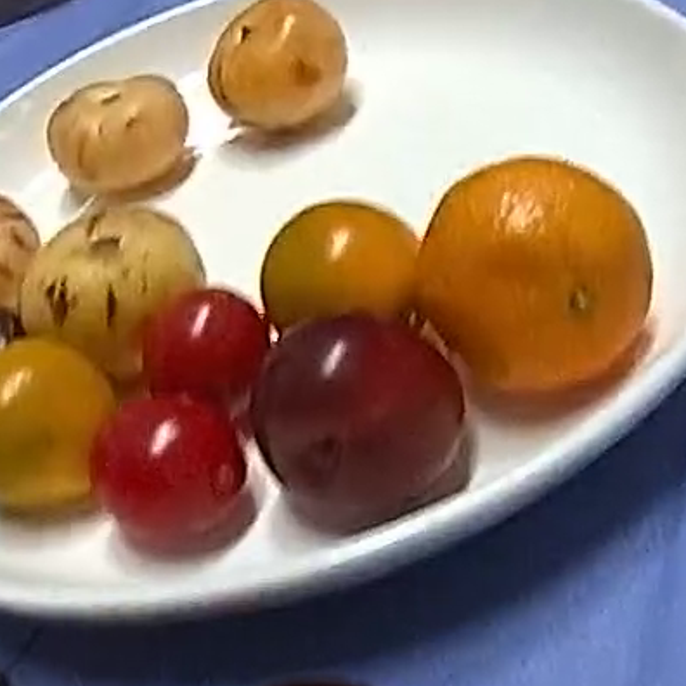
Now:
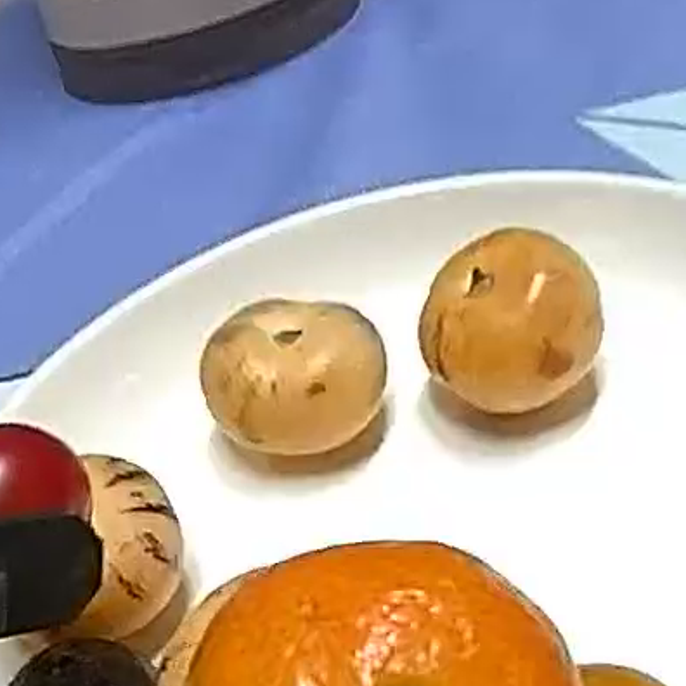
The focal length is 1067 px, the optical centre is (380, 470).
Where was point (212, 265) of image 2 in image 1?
[49, 80]
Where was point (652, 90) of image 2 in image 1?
out of view
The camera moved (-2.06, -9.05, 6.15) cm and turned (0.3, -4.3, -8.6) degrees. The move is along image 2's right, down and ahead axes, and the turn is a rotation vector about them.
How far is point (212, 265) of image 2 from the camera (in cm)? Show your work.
Same point in image 1: (49, 80)
Lens distortion: too large to triangulate
Depth by eye ≈ 28.2 cm
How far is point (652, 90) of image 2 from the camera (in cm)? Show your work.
Same point in image 1: out of view, so can't triangulate
Depth by eye ≈ 37.7 cm
